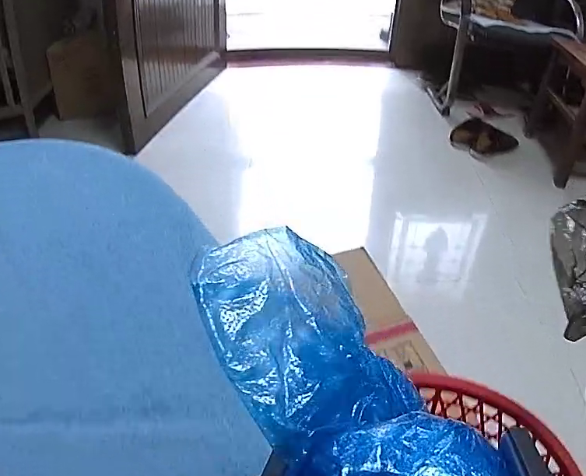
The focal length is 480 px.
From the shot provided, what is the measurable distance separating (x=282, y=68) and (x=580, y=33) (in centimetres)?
146.0

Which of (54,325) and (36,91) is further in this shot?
(36,91)

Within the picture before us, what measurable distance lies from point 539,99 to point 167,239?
1831mm

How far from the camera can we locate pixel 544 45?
64.82 inches

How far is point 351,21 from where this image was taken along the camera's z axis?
99.55 inches

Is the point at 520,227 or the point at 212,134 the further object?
the point at 212,134

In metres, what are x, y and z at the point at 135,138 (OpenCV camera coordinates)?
(-0.608, -0.388, 1.740)

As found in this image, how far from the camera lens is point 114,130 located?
1.918 metres

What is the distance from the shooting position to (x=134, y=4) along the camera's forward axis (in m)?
1.495

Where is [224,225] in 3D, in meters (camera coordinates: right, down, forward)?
(-0.204, -0.039, 1.415)

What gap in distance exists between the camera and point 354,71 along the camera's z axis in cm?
239.6

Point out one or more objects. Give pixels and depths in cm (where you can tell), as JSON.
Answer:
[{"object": "crumpled blue plastic bag", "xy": [370, 469], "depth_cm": 9.1}, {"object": "red mesh basket", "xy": [503, 414]}]

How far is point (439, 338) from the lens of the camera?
1.058 meters

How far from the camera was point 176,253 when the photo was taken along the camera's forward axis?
0.387 meters

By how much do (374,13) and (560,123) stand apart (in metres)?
1.231

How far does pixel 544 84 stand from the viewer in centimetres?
170.0

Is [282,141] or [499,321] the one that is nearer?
[499,321]

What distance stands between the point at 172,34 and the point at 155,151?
50.8 cm
